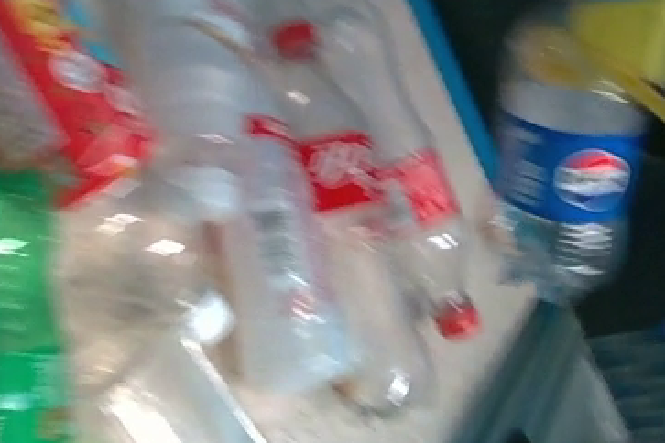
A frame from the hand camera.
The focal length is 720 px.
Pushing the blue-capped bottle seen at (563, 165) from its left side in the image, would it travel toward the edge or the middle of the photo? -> the edge
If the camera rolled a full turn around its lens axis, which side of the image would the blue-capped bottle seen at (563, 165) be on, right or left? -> right
